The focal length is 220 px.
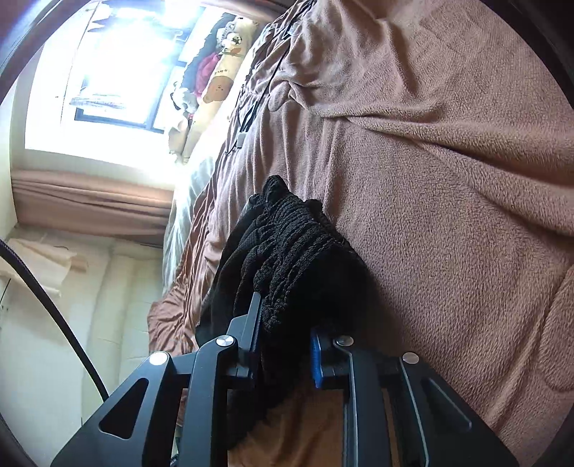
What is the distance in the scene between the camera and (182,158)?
3.937ft

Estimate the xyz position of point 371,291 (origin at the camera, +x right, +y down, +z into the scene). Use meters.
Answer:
(0.048, 0.023, 0.122)

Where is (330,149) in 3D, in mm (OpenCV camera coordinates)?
(38, -88, 185)

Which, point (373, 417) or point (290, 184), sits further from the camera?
point (290, 184)

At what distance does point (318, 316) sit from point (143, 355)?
137.4 centimetres

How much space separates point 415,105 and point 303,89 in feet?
0.574

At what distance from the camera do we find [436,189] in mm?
94

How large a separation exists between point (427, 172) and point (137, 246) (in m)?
1.839

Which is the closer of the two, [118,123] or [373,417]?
[373,417]

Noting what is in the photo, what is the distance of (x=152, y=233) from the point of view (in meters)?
1.461

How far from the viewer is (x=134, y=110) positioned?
1.448m

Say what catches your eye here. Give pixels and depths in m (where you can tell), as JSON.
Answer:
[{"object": "bright window", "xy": [118, 60]}, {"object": "pants", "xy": [287, 244], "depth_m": 0.117}]

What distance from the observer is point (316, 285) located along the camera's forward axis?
0.102 meters

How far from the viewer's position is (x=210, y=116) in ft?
3.490

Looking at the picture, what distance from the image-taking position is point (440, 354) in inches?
2.99

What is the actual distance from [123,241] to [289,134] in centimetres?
173.5

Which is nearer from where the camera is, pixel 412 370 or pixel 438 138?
pixel 412 370

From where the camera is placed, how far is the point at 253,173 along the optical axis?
12.64 inches
